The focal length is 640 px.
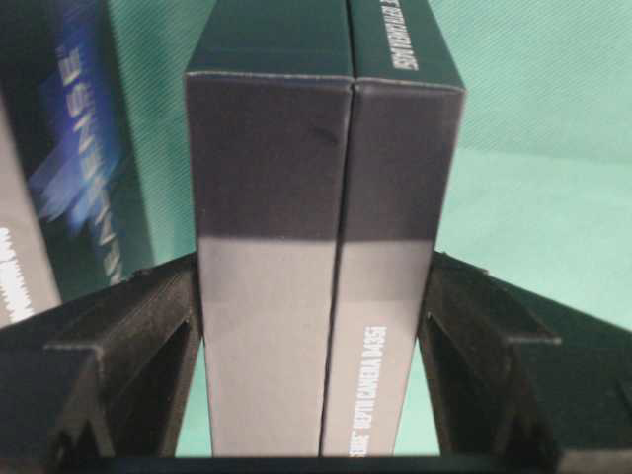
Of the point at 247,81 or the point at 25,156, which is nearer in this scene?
the point at 247,81

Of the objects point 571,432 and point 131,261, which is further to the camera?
point 131,261

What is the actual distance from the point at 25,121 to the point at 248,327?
74 mm

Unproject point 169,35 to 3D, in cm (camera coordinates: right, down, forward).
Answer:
(-5.0, -7.3, 22.3)

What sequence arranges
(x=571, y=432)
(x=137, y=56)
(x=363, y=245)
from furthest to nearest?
1. (x=137, y=56)
2. (x=363, y=245)
3. (x=571, y=432)

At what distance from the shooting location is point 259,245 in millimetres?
129

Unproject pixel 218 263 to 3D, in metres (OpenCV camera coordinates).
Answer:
(-0.019, 0.004, 0.132)

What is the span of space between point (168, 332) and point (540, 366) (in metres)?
0.07

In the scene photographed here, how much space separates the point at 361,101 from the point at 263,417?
90 mm

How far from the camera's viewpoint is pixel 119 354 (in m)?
0.10

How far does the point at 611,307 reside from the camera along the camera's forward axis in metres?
0.28

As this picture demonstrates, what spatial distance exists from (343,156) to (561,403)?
5.6 centimetres

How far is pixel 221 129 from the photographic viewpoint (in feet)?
0.36

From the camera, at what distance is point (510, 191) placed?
254mm

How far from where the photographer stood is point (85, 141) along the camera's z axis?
0.19m

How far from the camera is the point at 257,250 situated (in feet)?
0.43

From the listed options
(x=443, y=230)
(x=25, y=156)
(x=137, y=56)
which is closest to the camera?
(x=25, y=156)

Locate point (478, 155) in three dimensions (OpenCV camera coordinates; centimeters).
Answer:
(6.4, -3.5, 24.7)

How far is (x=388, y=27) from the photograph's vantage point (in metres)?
0.12

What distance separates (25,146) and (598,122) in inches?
7.73

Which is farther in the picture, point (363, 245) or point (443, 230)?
point (443, 230)

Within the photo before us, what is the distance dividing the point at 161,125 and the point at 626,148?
17.6cm

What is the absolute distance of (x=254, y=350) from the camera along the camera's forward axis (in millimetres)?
148
